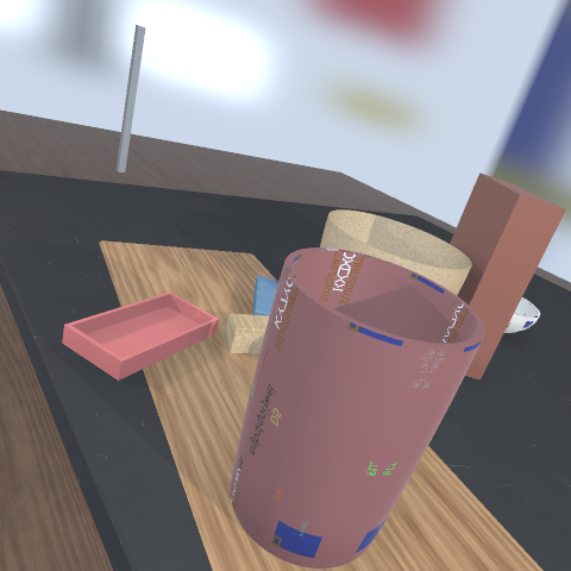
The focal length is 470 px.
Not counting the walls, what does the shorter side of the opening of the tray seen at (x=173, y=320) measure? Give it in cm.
6
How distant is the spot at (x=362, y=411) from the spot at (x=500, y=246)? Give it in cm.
35
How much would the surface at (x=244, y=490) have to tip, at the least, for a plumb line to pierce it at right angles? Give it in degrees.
86
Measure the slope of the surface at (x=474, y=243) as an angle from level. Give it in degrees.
90
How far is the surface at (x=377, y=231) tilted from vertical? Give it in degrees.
3
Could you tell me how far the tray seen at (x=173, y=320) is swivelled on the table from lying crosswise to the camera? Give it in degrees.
59
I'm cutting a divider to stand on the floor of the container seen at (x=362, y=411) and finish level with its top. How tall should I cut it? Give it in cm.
16
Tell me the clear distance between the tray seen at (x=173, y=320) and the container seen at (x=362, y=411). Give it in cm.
12
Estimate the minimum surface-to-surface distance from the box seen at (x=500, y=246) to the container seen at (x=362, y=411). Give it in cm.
23
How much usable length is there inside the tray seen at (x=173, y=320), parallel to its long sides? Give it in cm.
12
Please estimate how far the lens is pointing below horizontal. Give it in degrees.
22
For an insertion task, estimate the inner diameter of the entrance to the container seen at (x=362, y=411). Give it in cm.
11
